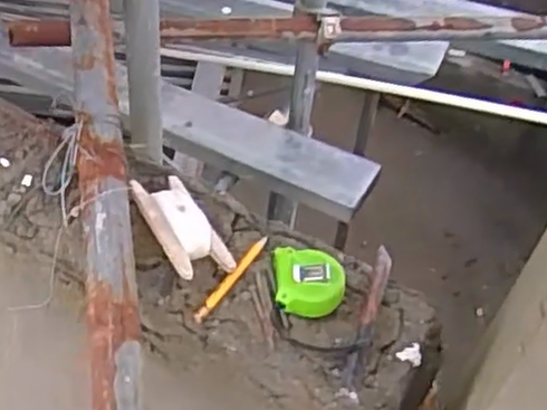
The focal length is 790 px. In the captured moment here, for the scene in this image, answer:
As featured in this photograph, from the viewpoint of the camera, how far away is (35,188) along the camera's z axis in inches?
32.24

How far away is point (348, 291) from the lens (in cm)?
78.3

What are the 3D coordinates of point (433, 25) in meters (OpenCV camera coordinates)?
(0.305, -0.345, 1.571)

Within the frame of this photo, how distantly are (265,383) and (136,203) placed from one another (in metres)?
0.22

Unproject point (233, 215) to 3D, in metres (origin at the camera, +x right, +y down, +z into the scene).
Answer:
(-0.042, 0.011, 0.834)

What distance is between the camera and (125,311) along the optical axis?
0.68 m

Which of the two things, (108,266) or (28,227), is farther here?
(28,227)

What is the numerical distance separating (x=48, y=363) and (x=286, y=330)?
39.2cm

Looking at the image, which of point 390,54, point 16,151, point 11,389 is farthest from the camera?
point 390,54

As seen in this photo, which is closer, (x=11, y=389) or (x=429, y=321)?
(x=429, y=321)

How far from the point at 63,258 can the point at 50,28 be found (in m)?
0.70

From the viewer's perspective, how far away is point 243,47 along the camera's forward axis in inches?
73.86

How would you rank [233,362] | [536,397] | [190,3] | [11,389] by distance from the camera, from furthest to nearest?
1. [190,3]
2. [11,389]
3. [233,362]
4. [536,397]

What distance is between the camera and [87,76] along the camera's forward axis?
2.771 feet

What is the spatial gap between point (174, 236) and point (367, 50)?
1.17m

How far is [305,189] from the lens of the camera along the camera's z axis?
1608 millimetres

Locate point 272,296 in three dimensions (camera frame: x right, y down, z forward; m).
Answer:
(-0.001, 0.088, 0.756)

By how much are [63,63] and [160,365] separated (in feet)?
4.14

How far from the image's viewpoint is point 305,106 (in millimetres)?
1700

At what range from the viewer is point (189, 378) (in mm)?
762

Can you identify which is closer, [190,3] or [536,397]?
[536,397]

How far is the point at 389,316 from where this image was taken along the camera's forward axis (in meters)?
0.76

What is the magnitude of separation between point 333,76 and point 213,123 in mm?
313
